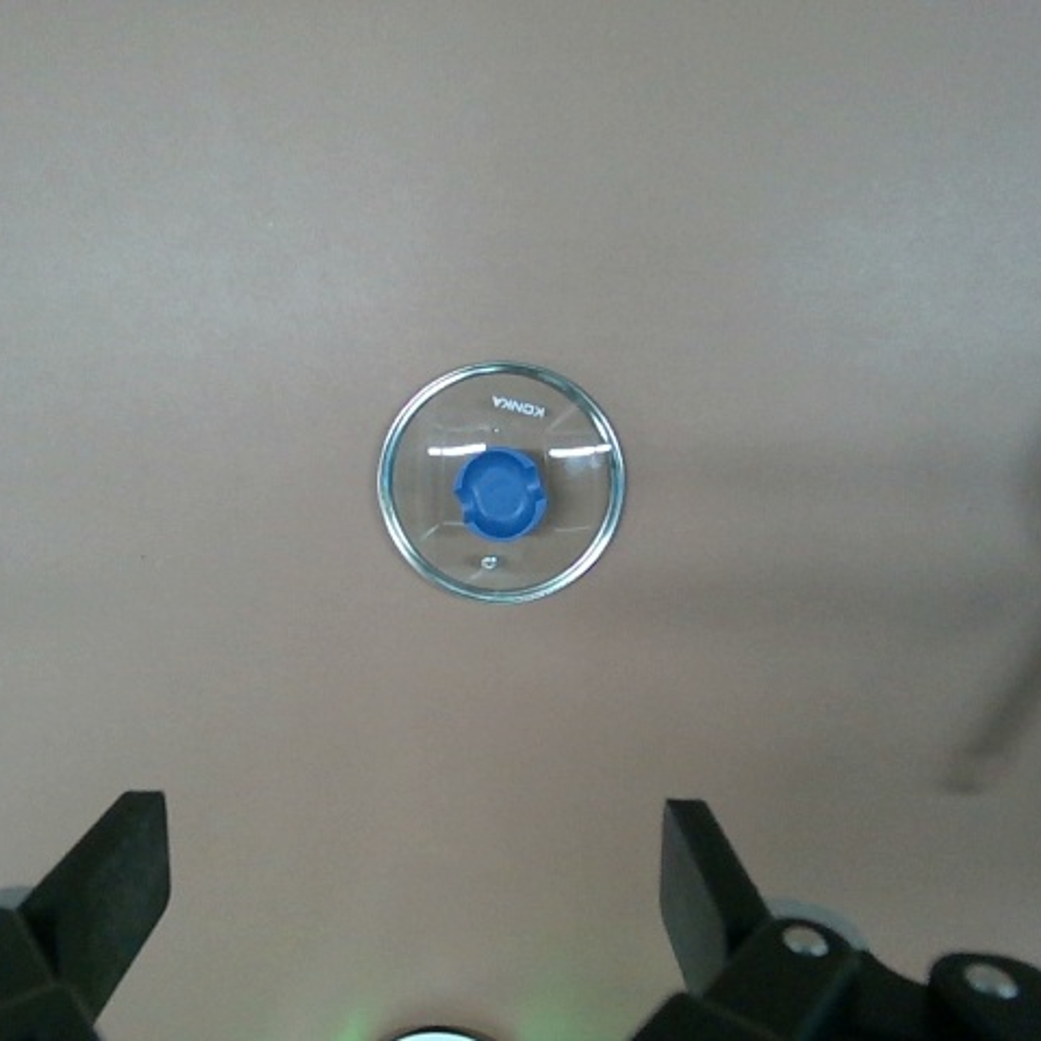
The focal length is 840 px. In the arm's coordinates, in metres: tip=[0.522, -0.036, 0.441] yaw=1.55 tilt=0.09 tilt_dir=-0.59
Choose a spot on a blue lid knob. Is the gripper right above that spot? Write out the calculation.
Blue lid knob: at (497, 489)
Going straight down, the gripper lands at: (480, 529)
Gap right in the image ≈ 0.011 m
Gap up in the image ≈ 0.026 m
Image right, in the arm's axes = (cos(yaw), sin(yaw)) = (cos(1.55), sin(1.55)) = (0.021, 1.000)
Image up, in the arm's axes = (-sin(yaw), cos(yaw)) = (-1.000, 0.021)
Move = gap right × image right + gap up × image up = 0.011 × (0.021, 1.000) + 0.026 × (-1.000, 0.021) = (-0.026, 0.012) m
New position = tip + move = (0.522, -0.036) + (-0.026, 0.012) = (0.496, -0.024) m
Distance to move = √((-0.026)² + 0.012²) = 0.029 m
Lined up (within 0.02 m)? 0.029 ≥ 0.02, so no
